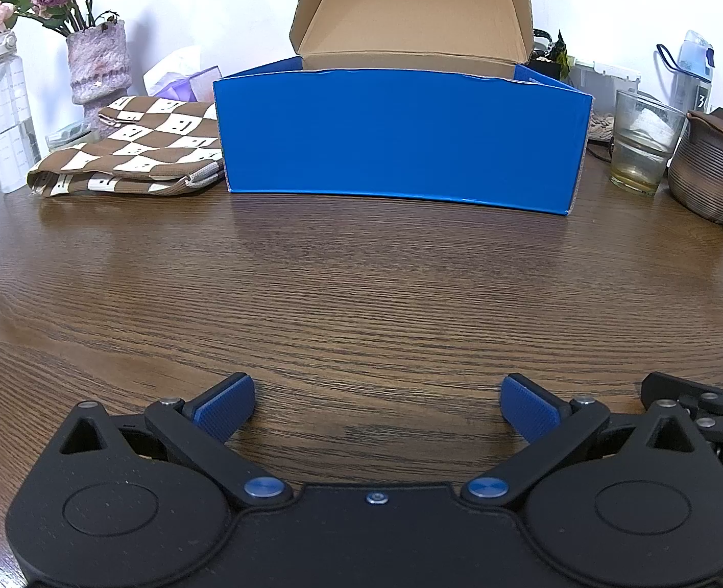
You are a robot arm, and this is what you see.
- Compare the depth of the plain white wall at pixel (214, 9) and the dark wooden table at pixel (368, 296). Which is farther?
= plain white wall
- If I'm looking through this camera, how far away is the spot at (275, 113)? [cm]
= 26.3
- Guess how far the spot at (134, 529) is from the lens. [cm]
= 4.3
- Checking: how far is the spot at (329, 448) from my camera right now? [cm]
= 13.7
